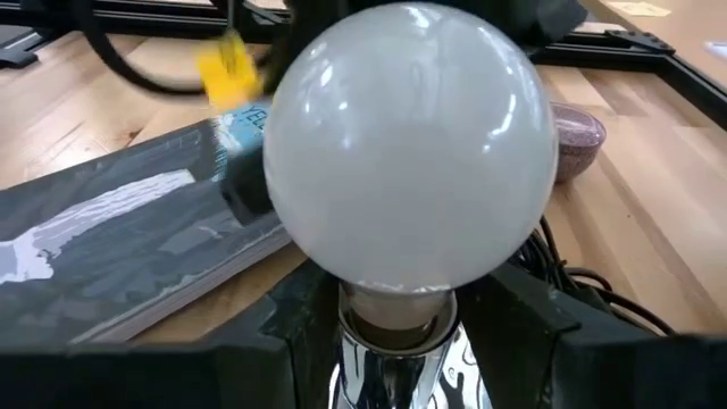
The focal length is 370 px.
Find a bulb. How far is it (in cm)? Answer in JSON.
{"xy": [410, 151], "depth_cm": 5.7}
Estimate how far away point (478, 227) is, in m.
0.062
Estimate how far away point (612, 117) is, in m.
0.361
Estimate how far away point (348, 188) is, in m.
0.060
